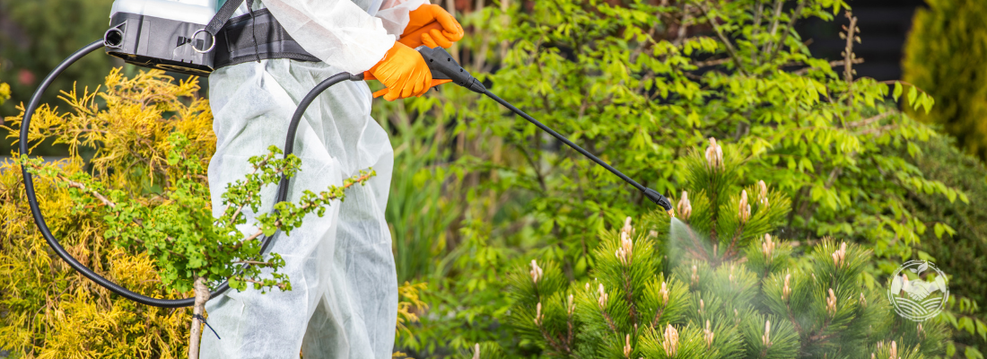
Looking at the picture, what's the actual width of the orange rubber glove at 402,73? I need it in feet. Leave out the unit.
0.4
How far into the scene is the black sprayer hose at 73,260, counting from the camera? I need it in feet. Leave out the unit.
4.9
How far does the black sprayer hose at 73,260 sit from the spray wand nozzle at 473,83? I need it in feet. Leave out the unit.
2.8
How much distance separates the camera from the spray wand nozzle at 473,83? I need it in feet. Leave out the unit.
5.5
